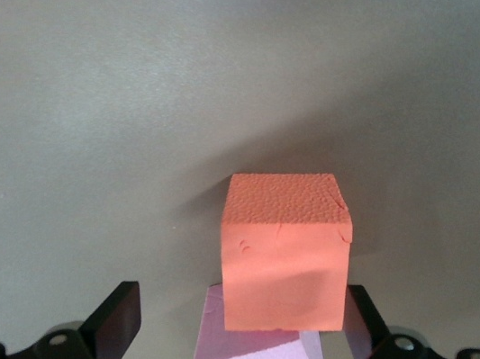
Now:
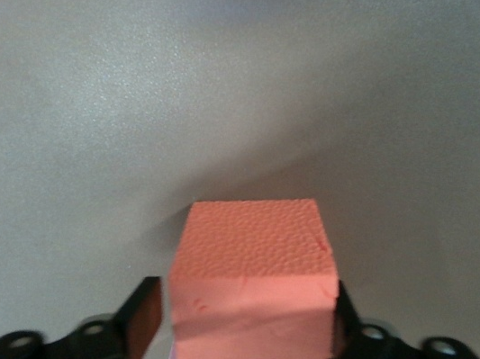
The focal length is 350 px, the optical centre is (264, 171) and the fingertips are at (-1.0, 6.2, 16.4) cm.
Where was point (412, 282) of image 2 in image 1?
[412, 251]
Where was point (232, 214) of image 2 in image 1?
[266, 183]
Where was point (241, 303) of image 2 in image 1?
[277, 244]
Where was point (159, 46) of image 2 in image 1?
[211, 44]
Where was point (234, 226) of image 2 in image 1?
[268, 190]
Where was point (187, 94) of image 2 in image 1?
[231, 84]
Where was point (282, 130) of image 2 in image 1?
[307, 115]
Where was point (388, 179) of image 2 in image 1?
[394, 159]
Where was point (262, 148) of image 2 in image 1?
[290, 130]
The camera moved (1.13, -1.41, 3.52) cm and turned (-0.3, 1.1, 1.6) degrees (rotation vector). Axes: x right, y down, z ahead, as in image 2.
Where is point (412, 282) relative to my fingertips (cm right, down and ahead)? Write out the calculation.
Same point in image 1: (412, 251)
Lens distortion: small
Corrected for the turn = (412, 251) rotated by (0.3, -1.1, -1.6) degrees = (406, 244)
Disparity in y = 244 - 282 = -38 px
Pixels from centre = 244 - 171 = 73 px
Depth = (focal length × move down - pixels from centre × move ahead) / disparity = (350 × (-1.41) - 73 × 3.52) / (-38) = (-493.5 - 256.96) / (-38) = -750.46 / (-38) = 19.7 cm
Right of the camera = (x - centre x) × depth / focal length = (412 - 264) × 19.7 / 350 = 8.3 cm
Down from the camera = (y - centre y) × depth / focal length = (282 - 171) × 19.7 / 350 = 6.2 cm
From the fingertips = (right, down, depth) - fingertips = (8.3, 6.2, 19.7) - (-1.0, 6.2, 16.4) = (9.3, 0.0, 3.3) cm
Is that point where the fingertips would close? no
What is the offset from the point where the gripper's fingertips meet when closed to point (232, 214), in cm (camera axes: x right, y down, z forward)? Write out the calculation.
Same point in image 1: (266, 183)
Lens distortion: small
Corrected for the turn = (266, 183) rotated by (0.3, -1.1, -1.6) degrees = (260, 181)
Disparity in y = 181 - 214 = -33 px
Pixels from centre = 181 - 171 = 10 px
Depth = (focal length × move down - pixels from centre × move ahead) / disparity = (350 × (-1.41) - 10 × 3.52) / (-33) = (-493.5 - 35.2) / (-33) = -528.7 / (-33) = 16.0 cm
Right of the camera = (x - centre x) × depth / focal length = (232 - 264) × 16.0 / 350 = -1.5 cm
Down from the camera = (y - centre y) × depth / focal length = (214 - 171) × 16.0 / 350 = 2.0 cm
From the fingertips = (right, down, depth) - fingertips = (-1.5, 2.0, 16.0) - (-1.0, 6.2, 16.4) = (-0.5, -4.2, -0.4) cm
Is that point where the fingertips would close? no
